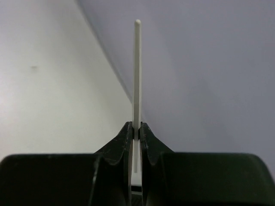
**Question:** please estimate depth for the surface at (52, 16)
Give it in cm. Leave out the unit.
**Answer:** 51.9

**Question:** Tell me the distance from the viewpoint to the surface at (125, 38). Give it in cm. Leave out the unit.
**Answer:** 58.1

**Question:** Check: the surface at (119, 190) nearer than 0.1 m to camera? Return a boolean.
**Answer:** True

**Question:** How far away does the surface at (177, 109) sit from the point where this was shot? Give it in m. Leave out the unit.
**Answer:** 0.600

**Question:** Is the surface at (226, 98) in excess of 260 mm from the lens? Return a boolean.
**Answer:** True

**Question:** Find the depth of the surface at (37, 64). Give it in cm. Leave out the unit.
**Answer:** 44.8

